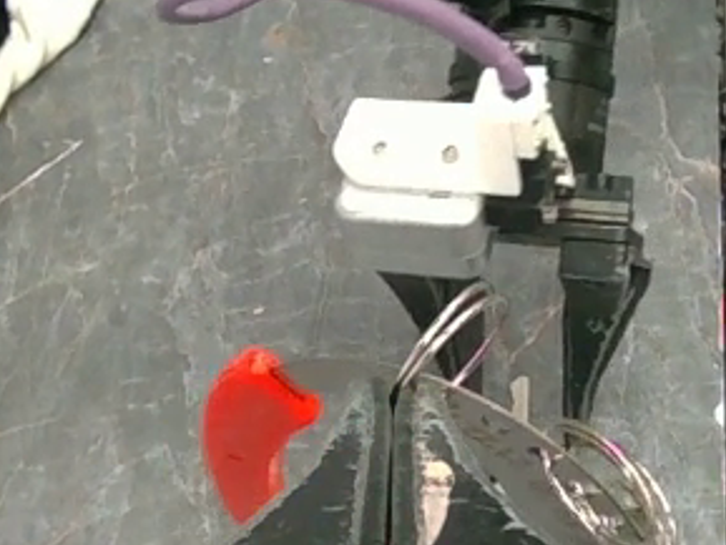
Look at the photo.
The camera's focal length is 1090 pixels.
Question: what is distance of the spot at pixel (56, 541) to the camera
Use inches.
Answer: 19.4

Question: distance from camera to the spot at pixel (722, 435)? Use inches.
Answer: 17.8

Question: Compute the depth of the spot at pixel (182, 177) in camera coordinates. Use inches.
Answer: 24.5

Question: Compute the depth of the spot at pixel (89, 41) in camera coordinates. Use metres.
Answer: 0.720

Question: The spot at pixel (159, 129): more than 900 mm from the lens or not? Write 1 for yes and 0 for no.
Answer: 0

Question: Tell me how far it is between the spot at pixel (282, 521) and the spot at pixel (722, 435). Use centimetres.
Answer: 39.4

